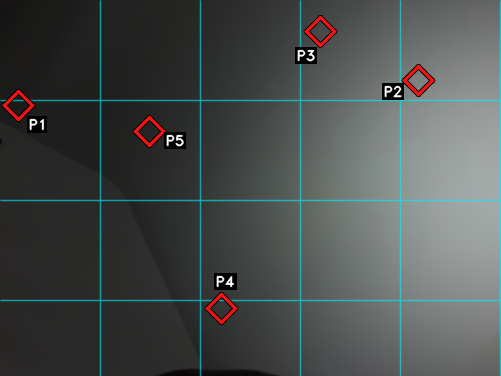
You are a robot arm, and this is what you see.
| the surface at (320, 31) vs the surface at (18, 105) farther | the surface at (18, 105) |
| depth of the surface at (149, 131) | 813 mm |
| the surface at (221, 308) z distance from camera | 610 mm |
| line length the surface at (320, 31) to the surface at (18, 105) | 626 mm |
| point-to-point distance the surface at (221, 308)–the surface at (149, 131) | 281 mm |
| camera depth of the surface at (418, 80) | 565 mm |
